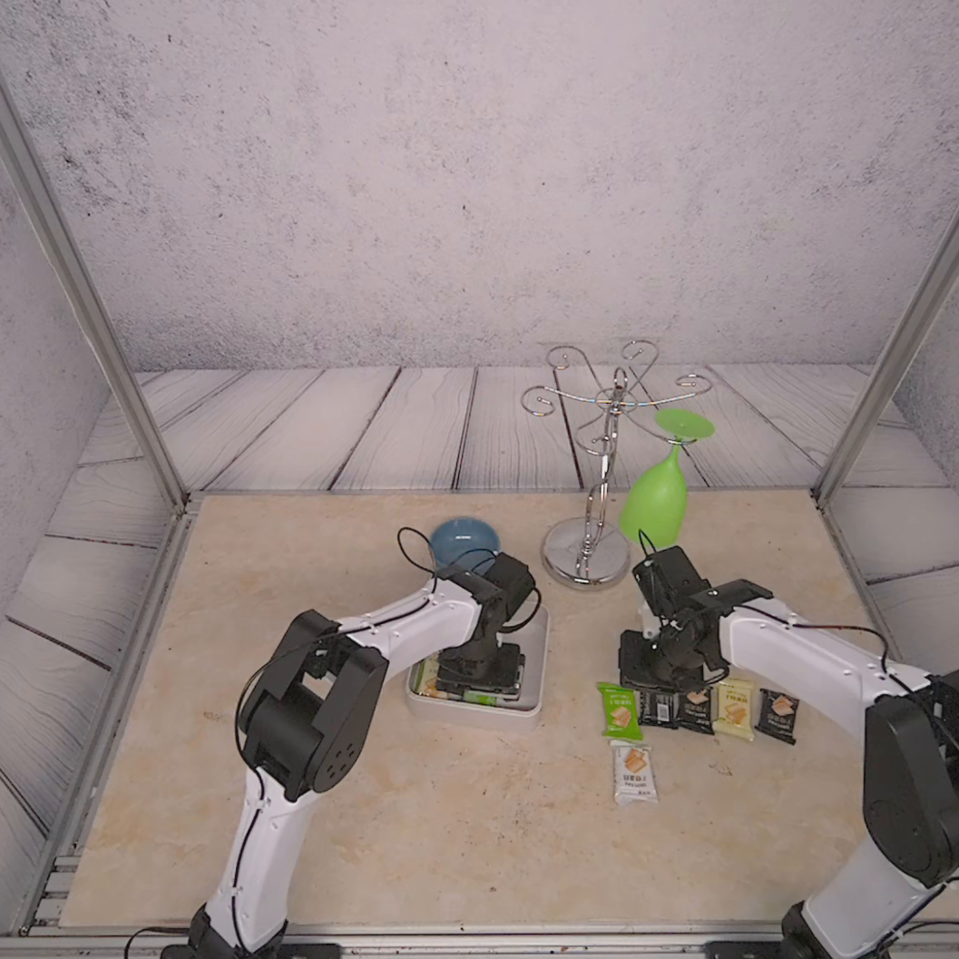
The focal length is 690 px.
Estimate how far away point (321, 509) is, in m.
1.230
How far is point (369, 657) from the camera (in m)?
0.564
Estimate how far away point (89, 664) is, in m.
0.999
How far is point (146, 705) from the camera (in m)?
0.977
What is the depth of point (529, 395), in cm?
89.2
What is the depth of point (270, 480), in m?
1.263
